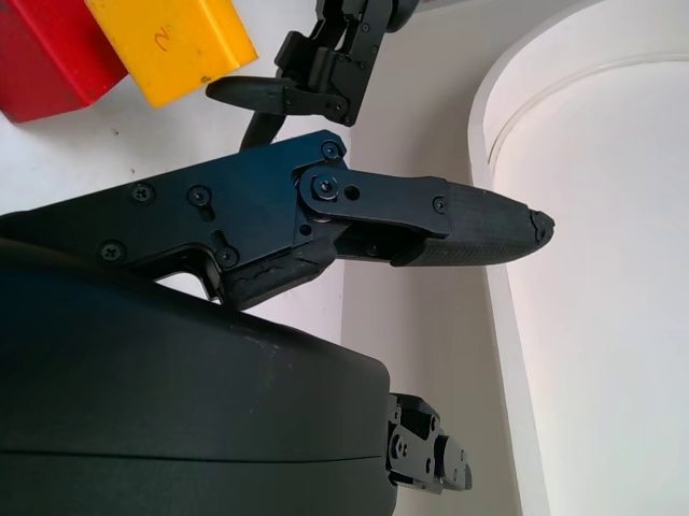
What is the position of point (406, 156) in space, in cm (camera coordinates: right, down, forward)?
(12.5, -24.4, 100.4)

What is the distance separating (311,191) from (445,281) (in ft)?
2.47

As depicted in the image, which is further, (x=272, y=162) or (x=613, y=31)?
(x=613, y=31)

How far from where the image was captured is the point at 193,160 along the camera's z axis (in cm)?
35.8

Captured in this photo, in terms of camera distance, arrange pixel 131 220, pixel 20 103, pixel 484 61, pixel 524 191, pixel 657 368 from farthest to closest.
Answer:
pixel 484 61 → pixel 524 191 → pixel 657 368 → pixel 20 103 → pixel 131 220

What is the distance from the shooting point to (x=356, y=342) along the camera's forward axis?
0.79 metres

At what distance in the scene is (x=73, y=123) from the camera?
24.2 centimetres

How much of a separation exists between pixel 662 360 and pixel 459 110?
69.5 centimetres

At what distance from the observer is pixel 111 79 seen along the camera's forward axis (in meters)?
0.21

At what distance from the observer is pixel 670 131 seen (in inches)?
34.95

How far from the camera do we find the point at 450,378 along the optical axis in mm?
727

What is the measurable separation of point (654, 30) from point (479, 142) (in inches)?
20.19

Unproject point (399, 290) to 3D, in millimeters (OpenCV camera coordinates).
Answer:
(90, 62, 827)

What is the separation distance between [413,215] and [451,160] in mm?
932

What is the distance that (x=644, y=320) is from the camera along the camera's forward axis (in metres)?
0.72

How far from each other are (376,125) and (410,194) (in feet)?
3.39

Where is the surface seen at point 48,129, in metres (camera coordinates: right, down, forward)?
(-0.165, -0.070, 0.227)

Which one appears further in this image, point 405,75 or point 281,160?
point 405,75

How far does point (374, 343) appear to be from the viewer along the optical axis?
2.578 feet

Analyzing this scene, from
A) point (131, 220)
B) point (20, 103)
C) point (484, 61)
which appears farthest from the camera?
point (484, 61)

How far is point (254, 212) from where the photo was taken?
83 mm

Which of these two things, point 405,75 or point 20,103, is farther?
point 405,75

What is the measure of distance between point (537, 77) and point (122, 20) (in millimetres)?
1022
